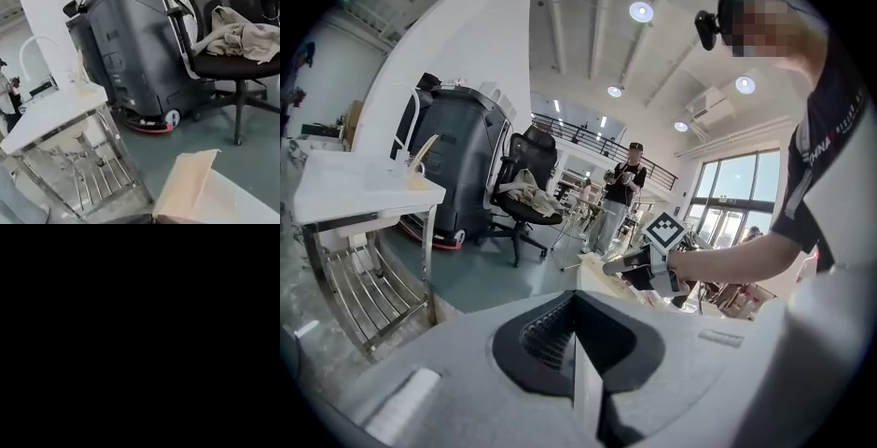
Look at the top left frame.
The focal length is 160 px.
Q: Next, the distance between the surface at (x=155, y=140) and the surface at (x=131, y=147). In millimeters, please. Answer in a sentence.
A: The direct distance between the surface at (x=155, y=140) and the surface at (x=131, y=147) works out to 178 millimeters.
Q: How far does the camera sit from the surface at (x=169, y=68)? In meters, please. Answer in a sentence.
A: In this image, the depth of the surface at (x=169, y=68) is roughly 1.03 meters.
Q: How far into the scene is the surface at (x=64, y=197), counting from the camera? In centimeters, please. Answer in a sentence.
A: Looking through the camera, the surface at (x=64, y=197) is about 130 centimeters away.
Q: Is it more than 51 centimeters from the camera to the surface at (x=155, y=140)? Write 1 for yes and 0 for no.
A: 1
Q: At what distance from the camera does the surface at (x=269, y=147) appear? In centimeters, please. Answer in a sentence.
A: The surface at (x=269, y=147) has a depth from the camera of 68 centimeters.
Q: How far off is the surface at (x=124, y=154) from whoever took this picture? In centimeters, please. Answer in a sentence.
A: The z-distance from the camera to the surface at (x=124, y=154) is 79 centimeters.
